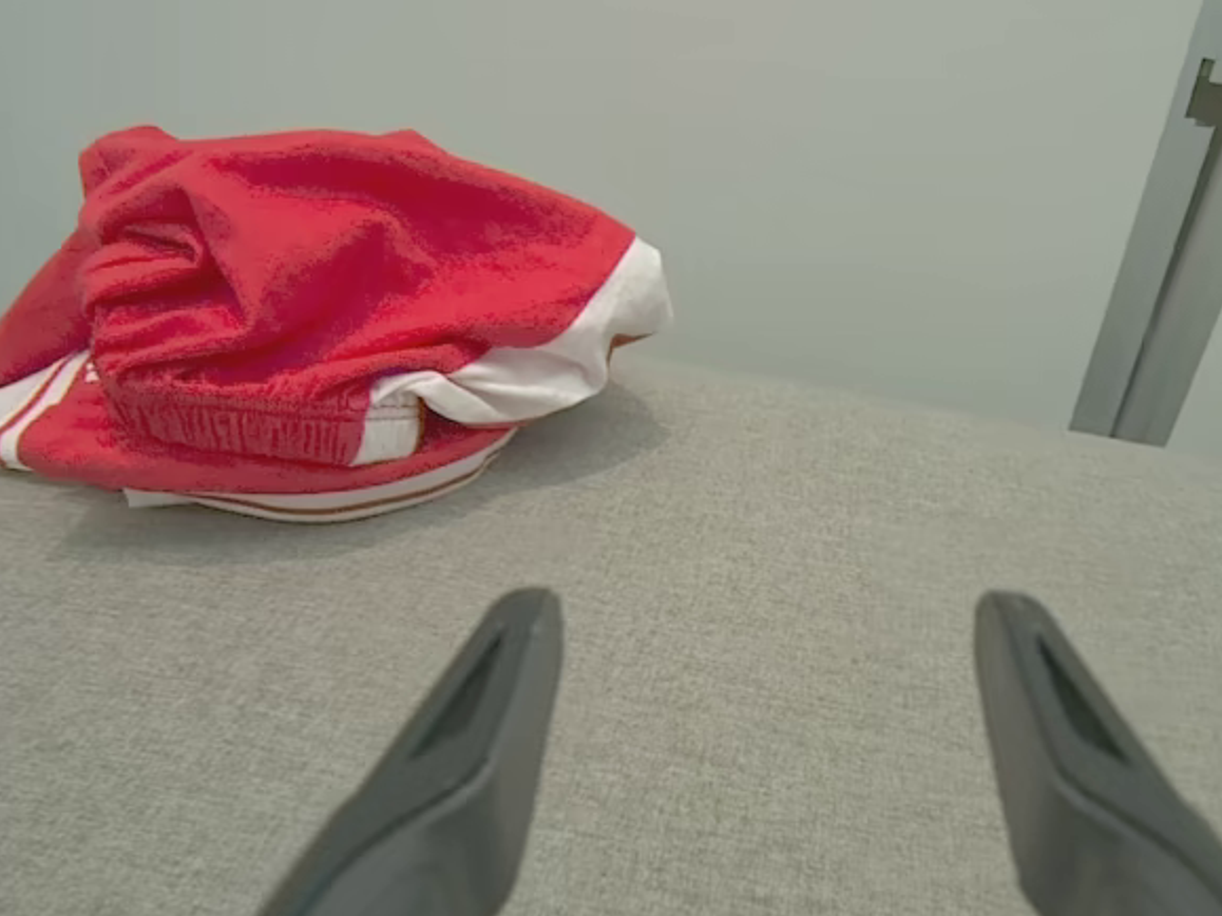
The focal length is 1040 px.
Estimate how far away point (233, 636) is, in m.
0.273
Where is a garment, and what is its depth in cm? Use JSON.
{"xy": [319, 304], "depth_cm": 29.3}
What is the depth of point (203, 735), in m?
0.245
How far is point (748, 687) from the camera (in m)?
0.277
